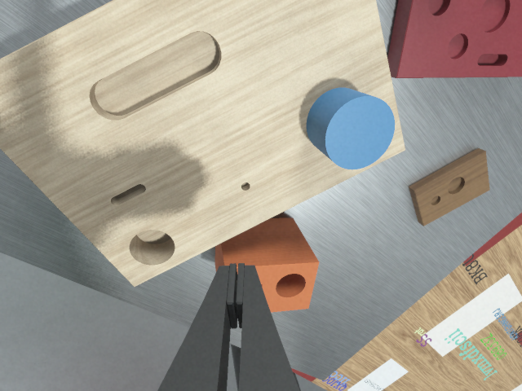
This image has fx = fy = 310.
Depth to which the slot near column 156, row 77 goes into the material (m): 0.010 m
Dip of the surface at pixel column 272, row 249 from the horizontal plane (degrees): 90 deg
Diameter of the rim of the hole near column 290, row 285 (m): 0.022 m
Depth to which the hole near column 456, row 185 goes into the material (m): 0.004 m
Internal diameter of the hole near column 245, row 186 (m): 0.005 m
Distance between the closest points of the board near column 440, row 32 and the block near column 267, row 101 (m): 0.027 m
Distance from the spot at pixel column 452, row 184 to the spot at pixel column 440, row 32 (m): 0.135 m
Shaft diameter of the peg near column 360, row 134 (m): 0.036 m
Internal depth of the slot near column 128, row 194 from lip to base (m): 0.009 m
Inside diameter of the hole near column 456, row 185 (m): 0.017 m
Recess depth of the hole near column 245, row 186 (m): 0.006 m
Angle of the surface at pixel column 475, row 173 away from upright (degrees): 90 deg
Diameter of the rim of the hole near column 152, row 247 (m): 0.025 m
